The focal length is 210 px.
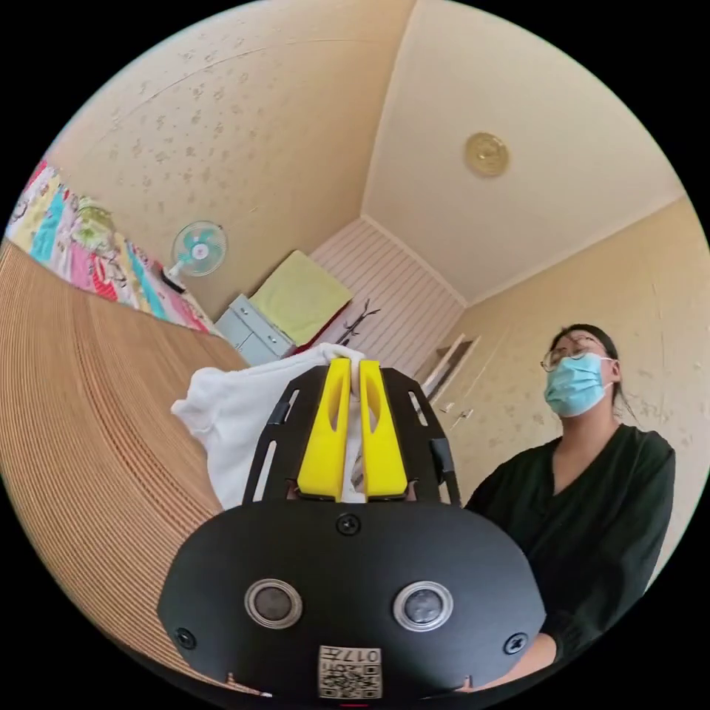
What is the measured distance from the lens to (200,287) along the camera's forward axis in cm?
158.3

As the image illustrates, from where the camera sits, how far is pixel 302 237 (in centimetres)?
243.4

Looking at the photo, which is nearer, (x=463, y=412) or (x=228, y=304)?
(x=463, y=412)

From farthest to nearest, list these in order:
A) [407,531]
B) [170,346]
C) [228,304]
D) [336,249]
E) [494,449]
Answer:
[336,249] → [228,304] → [494,449] → [170,346] → [407,531]

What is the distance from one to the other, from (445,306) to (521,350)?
207.0cm

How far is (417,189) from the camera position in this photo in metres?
2.163

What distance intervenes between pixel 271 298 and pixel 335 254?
127.2 centimetres

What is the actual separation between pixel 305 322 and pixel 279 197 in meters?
1.445

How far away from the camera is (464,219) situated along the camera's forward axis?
2140 mm

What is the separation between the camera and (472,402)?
5.073 ft

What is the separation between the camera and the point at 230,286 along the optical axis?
6.560 ft

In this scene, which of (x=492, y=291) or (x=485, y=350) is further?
(x=492, y=291)

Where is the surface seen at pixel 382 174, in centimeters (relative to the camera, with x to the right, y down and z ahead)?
(36.0, -263.7, 221.8)

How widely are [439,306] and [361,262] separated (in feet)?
4.832

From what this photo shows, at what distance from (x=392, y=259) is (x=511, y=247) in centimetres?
183.1

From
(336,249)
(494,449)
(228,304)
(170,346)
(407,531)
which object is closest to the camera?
(407,531)

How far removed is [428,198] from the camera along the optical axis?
218.9 cm

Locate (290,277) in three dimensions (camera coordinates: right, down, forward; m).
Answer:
(-0.861, -1.092, 2.486)

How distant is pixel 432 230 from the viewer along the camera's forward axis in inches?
102.94

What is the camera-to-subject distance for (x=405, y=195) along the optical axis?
7.702 ft

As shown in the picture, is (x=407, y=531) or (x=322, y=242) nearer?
(x=407, y=531)

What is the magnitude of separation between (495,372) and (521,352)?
0.939 ft

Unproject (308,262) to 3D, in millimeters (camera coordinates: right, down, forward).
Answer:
(-642, -1322, 2552)
